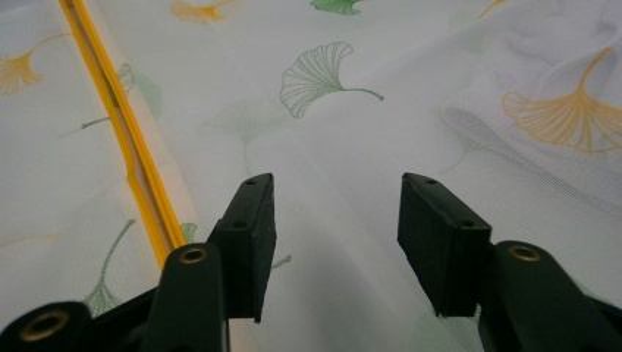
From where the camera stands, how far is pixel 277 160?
178 mm

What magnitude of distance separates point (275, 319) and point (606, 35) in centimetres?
31.8

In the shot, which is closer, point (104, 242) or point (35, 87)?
point (104, 242)

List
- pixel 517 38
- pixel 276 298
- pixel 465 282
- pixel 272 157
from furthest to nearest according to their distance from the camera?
1. pixel 517 38
2. pixel 272 157
3. pixel 276 298
4. pixel 465 282

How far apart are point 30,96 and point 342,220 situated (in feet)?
0.683

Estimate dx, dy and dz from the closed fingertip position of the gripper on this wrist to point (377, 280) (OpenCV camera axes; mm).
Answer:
(21, 41, 31)

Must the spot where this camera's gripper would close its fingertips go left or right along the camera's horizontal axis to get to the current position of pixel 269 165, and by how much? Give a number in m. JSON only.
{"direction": "left", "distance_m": 0.032}

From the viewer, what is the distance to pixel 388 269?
0.147 m

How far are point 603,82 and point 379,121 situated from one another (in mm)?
167

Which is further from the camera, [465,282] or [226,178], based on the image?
[226,178]

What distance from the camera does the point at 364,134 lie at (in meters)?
0.193

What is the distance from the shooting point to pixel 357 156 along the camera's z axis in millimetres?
184

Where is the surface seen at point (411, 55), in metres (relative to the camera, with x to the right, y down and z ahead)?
(0.075, -0.090, 0.236)

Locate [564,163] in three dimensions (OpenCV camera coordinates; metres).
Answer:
(0.150, -0.007, 0.187)

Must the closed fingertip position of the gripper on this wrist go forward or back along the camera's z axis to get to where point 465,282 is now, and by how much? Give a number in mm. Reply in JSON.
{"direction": "back", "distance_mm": 38}

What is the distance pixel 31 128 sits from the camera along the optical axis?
0.601ft

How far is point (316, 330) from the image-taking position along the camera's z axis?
0.131 meters

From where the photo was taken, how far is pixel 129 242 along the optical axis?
0.149 m

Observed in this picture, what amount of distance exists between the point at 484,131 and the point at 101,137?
23.0 cm

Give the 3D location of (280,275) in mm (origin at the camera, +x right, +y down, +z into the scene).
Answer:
(-13, 45, 145)

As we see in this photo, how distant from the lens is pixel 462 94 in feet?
0.709

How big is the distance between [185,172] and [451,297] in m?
0.141

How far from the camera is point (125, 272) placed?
142 mm

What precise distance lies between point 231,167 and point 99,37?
16.2 cm

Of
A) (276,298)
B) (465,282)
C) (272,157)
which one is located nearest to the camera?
(465,282)

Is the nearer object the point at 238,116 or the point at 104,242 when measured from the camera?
the point at 104,242

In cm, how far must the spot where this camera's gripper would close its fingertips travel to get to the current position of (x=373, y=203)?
6.1
